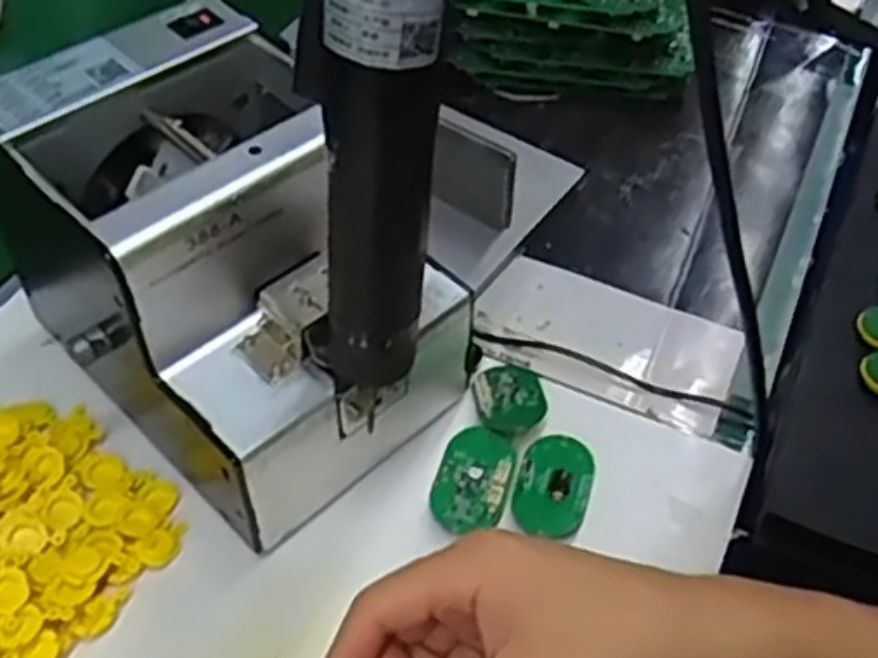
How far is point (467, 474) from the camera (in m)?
0.455
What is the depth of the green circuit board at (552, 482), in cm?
46.2
